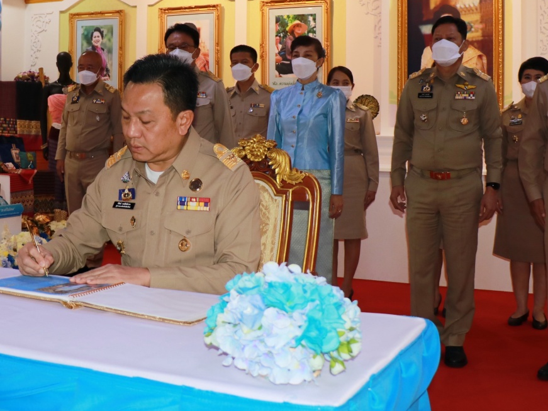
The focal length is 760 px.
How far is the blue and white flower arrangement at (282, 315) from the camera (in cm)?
136.9
